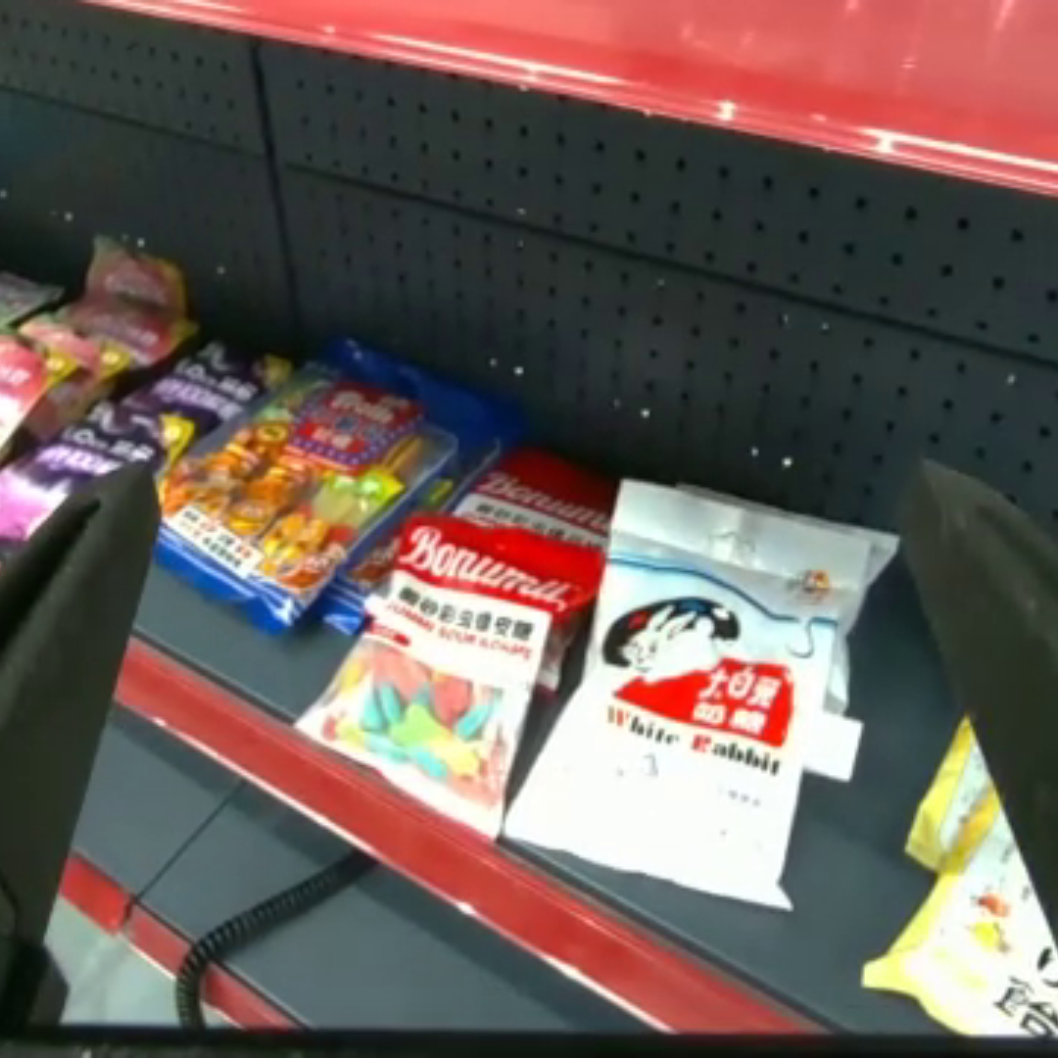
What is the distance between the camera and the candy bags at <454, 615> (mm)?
About 552 millimetres from the camera.
